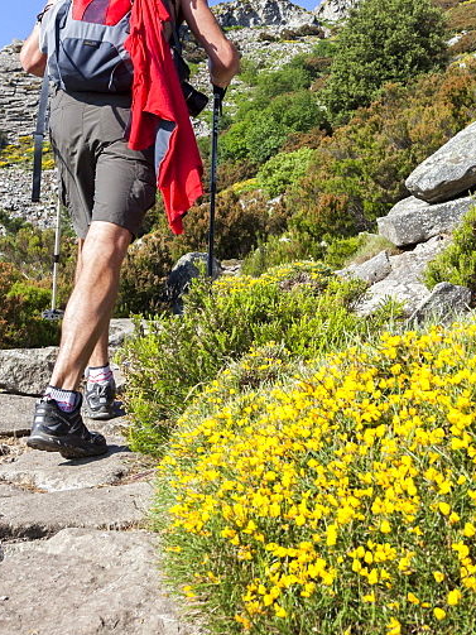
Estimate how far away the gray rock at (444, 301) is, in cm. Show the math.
Endpoints: (411, 315), (470, 307)
True size ≈ 36.2 cm
Apparent size = sqrt((470 - 411)^2 + (315 - 307)^2) = 60 px
Focal length ≈ 770 px
Depth = focal length * true size / apparent size = 770 * 36.2 / 60 = 464.6 cm
